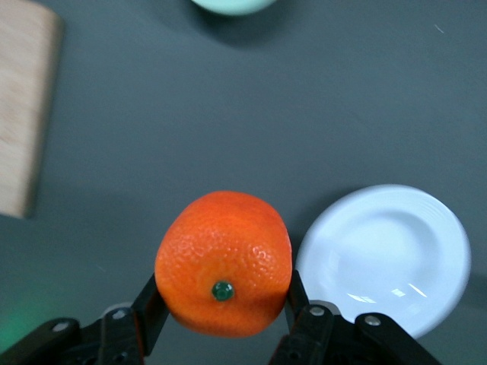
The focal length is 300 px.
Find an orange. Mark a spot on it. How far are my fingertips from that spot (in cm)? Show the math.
Where the fingertips would meet: pixel (227, 297), depth ≈ 16.4 cm
Orange: pixel (224, 262), depth ≈ 11.6 cm
Ahead = object depth − fingertip depth = 11.6 − 16.4 = -4.8 cm
Right of the fingertips ≈ 0.2 cm
Down from the fingertips ≈ -3.2 cm
Distance = √(ahead² + right² + down²) = √((-4.8)² + 0.2² + (-3.2)²) = 5.8 cm
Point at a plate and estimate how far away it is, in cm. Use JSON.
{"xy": [384, 255], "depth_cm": 39.1}
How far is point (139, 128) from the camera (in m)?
0.347
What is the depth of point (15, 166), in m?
0.336
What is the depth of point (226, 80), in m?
0.341
